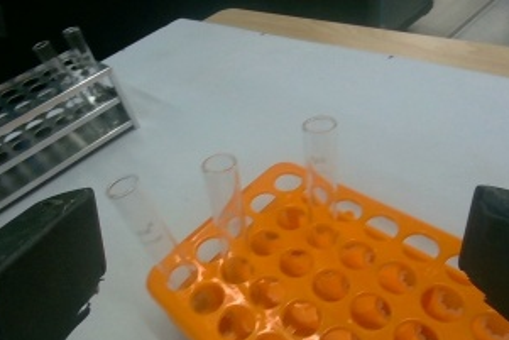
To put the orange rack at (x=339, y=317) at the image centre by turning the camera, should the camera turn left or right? right
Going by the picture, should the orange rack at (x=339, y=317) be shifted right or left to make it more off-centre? right
